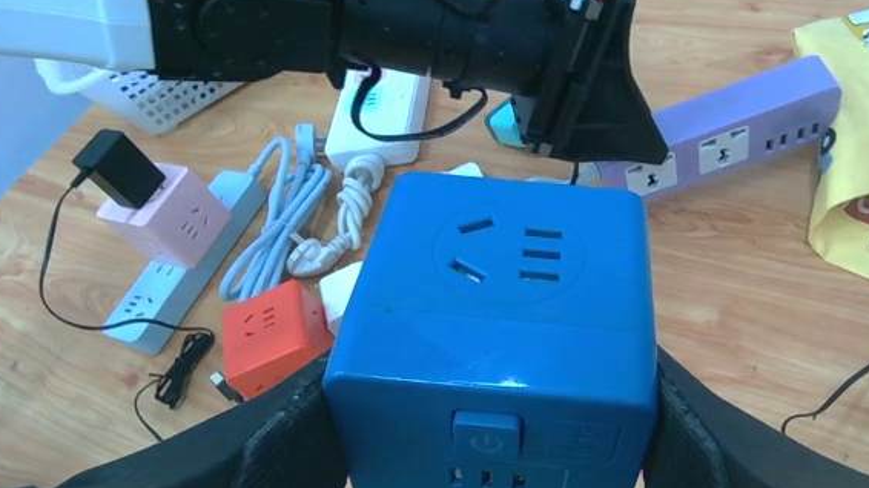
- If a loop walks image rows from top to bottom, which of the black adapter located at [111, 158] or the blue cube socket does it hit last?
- the blue cube socket
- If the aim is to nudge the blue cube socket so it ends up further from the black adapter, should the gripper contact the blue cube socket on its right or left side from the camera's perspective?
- left
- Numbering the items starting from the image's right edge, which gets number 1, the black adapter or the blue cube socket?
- the blue cube socket
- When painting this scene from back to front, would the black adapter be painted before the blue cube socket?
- yes
